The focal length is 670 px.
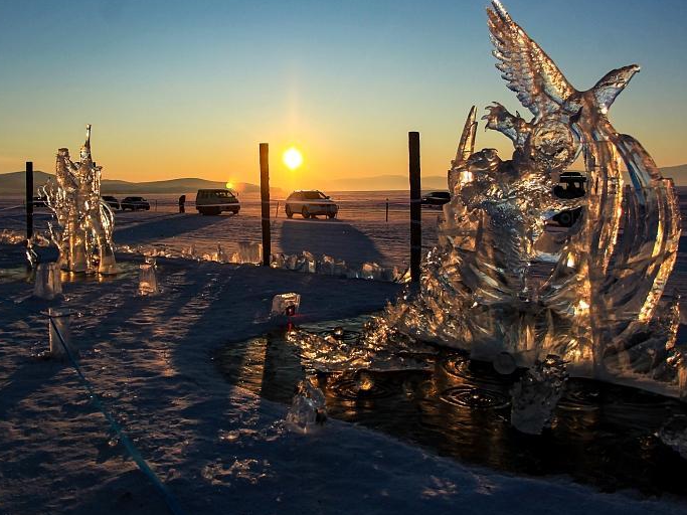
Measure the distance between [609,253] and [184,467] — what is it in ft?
14.0

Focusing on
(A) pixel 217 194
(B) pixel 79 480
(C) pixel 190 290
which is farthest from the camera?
(A) pixel 217 194

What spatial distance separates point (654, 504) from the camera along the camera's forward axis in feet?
12.1

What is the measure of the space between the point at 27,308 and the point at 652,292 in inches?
316

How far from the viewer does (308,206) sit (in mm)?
34526

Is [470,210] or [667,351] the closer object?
[667,351]

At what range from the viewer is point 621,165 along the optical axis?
617 cm

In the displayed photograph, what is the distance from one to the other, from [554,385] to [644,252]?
202cm

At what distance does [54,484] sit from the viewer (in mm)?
4000

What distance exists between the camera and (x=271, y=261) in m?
14.2

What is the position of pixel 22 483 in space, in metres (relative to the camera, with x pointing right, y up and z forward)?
(-1.88, -1.33, 4.03)

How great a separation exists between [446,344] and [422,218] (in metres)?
24.9

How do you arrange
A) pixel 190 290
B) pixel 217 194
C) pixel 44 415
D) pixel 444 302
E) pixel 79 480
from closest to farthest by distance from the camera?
pixel 79 480
pixel 44 415
pixel 444 302
pixel 190 290
pixel 217 194

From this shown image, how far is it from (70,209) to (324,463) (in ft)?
34.6

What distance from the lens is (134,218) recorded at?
34973mm

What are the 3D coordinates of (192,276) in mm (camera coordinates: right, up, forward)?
(-2775, -344, 12494)

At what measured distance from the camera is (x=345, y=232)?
2477 cm

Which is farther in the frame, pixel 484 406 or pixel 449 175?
pixel 449 175

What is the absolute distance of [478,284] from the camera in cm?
703

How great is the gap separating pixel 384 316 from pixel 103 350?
321 cm

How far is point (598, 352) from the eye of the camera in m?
6.17

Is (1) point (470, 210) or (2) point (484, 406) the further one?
(1) point (470, 210)

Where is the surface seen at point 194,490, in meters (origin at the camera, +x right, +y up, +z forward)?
(-0.85, -1.34, 3.89)
